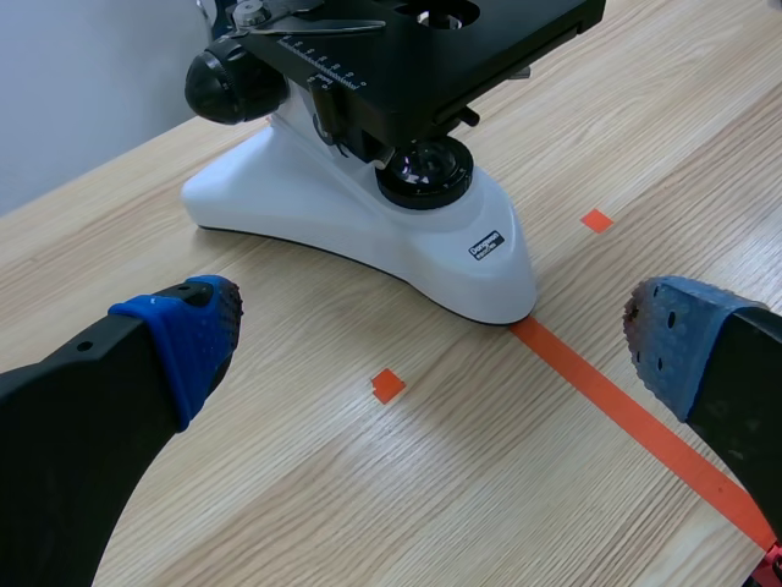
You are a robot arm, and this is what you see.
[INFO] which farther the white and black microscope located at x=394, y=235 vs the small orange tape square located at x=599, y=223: the small orange tape square
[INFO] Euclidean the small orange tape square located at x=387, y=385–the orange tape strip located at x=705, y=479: 7.6 in
